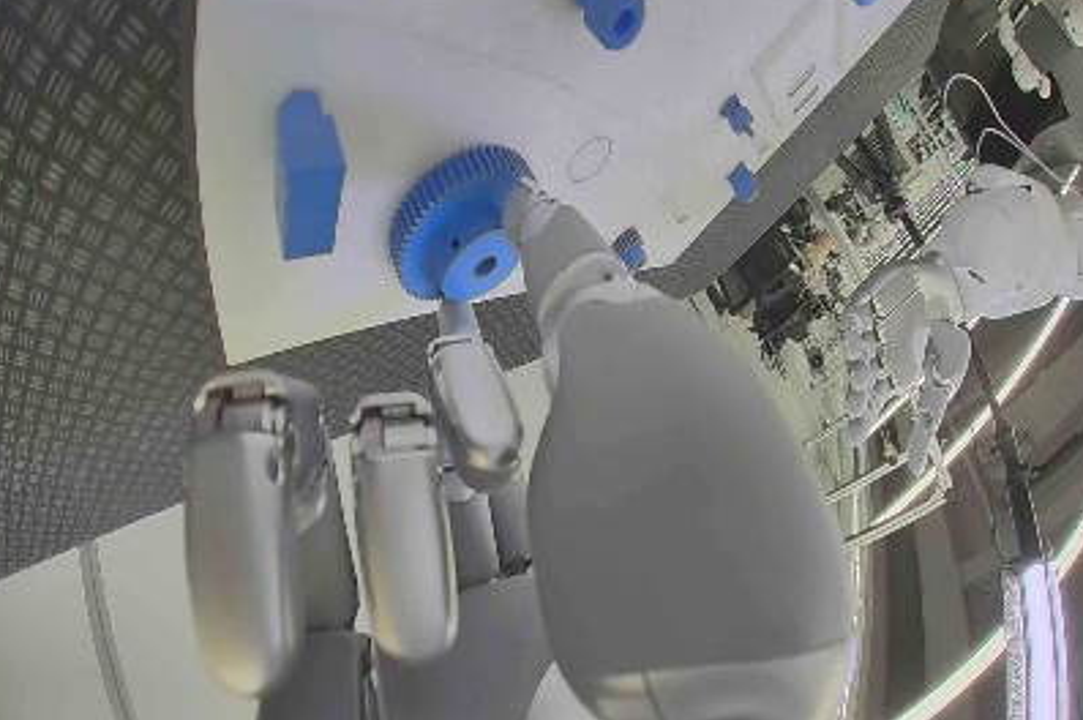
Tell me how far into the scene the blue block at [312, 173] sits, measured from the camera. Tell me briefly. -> About 0.061 meters from the camera.
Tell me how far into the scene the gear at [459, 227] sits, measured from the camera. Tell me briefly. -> About 0.123 meters from the camera.
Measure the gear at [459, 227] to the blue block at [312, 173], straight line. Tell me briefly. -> Close to 0.065 meters.
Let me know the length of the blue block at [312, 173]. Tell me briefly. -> Around 0.032 meters long.
